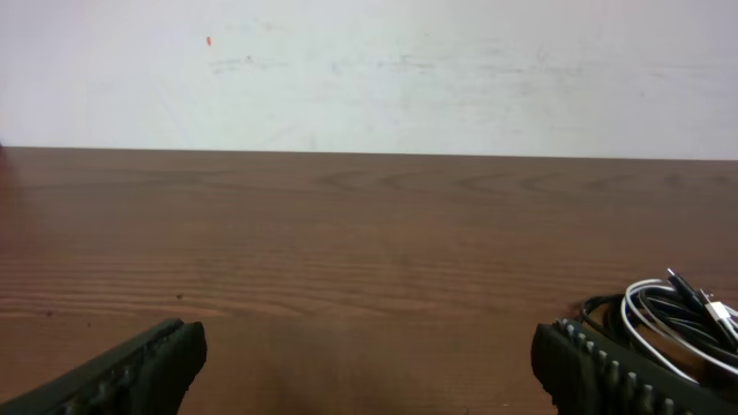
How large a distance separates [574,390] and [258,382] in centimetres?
23.4

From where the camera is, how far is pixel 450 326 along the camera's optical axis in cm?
31.3

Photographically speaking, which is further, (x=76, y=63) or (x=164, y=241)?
(x=76, y=63)

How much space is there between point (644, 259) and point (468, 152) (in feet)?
0.952

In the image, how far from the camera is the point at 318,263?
0.374 m

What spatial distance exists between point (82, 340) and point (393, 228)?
29.8cm

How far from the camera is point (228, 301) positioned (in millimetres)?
325

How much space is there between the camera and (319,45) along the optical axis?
0.529 metres

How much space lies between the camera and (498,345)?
298 mm

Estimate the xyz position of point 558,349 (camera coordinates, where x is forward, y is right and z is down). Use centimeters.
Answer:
(8.7, 4.4, 3.3)

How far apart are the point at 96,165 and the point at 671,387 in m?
0.676

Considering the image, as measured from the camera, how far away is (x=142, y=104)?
0.570 meters

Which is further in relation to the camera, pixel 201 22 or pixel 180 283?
pixel 201 22

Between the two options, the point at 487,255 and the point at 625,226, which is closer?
the point at 487,255

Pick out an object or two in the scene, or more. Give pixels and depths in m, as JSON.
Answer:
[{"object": "white wall", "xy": [369, 69], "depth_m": 0.546}]

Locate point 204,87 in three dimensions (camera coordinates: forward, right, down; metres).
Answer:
(0.558, -0.250, -0.181)

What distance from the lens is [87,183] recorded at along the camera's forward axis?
50.1 cm

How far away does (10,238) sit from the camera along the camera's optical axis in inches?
15.52
